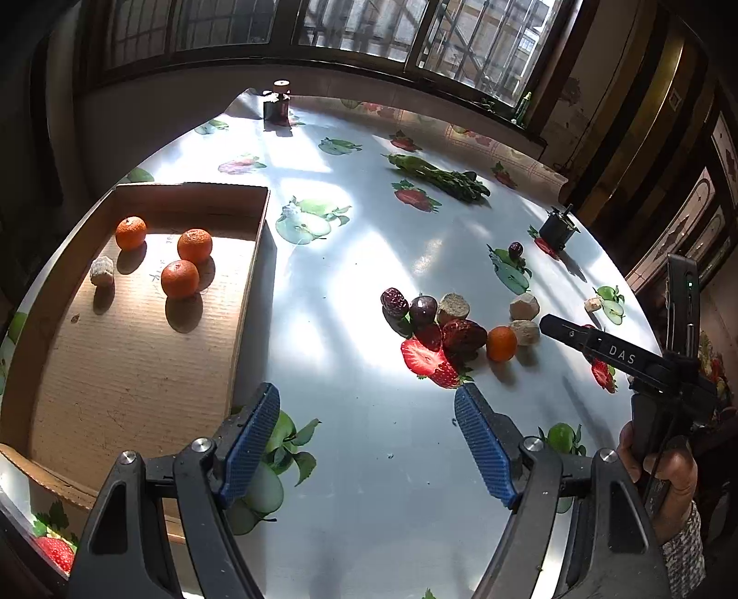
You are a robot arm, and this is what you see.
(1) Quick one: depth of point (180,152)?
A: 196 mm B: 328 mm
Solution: B
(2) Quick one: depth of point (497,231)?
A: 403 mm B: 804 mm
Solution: A
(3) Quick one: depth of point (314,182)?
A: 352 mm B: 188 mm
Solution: A
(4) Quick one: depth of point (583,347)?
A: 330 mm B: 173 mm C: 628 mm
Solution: B
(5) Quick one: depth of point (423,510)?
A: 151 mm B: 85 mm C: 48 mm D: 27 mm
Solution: A
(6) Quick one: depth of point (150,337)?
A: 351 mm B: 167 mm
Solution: B
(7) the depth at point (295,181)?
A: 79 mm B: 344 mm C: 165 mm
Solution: B
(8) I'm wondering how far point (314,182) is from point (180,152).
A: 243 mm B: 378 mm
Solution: A
